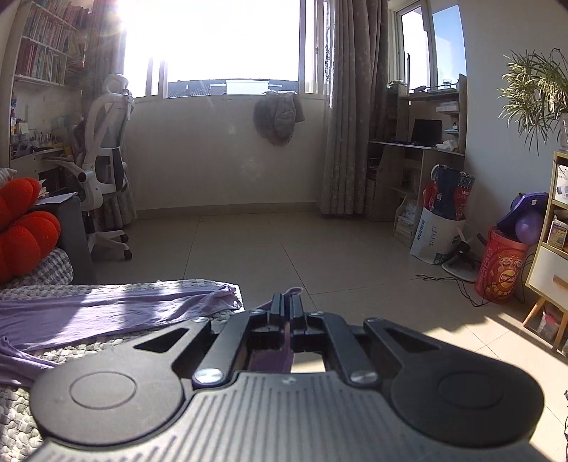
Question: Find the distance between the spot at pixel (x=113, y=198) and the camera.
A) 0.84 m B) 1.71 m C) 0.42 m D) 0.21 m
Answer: B

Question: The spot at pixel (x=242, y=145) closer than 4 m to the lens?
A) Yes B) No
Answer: A

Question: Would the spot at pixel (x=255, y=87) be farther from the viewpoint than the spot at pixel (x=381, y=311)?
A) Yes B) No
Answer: A

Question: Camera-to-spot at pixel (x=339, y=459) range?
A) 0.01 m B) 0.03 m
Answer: B

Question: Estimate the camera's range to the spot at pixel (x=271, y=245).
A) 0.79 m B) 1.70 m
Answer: B

